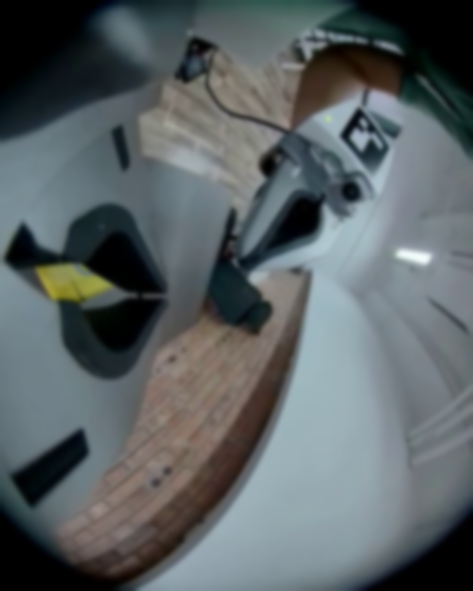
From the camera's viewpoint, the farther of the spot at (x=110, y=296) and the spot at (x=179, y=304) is the spot at (x=179, y=304).
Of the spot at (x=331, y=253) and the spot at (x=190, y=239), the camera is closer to the spot at (x=190, y=239).
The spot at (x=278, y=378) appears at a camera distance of 75.6 centimeters.
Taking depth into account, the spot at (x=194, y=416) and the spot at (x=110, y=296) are 56.4 centimeters apart.
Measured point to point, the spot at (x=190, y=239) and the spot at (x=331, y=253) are 379.6 centimeters apart.
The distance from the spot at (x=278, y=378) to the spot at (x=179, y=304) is 70.7 centimeters.
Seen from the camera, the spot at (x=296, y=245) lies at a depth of 12.2 centimeters.
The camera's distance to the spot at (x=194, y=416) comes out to 47.4 centimeters.
